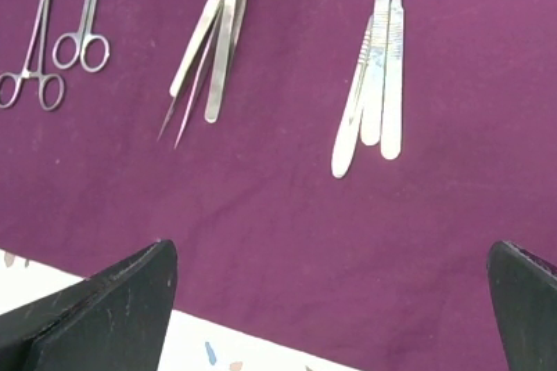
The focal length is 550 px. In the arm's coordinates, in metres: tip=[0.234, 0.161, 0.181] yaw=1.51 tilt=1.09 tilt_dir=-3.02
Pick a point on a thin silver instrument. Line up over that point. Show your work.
Thin silver instrument: pixel (391, 125)
Spot straight below the gripper: (435, 273)
Error right in the image: about -0.022 m
Error up in the image: about 0.087 m
Image right, in the arm's axes = (cos(yaw), sin(yaw)) = (cos(1.51), sin(1.51)) = (0.061, 0.998)
Image up, in the arm's axes = (-sin(yaw), cos(yaw)) = (-0.998, 0.061)
Move = error right * image right + error up * image up = -0.022 * (0.061, 0.998) + 0.087 * (-0.998, 0.061) = (-0.088, -0.017) m
Goal = tip + move = (0.234, 0.161) + (-0.088, -0.017) = (0.146, 0.144) m
Distance to move = sqrt((-0.088)^2 + (-0.017)^2) = 0.090 m
Lined up before the move (within 0.02 m)? 0.090 >= 0.02, so no
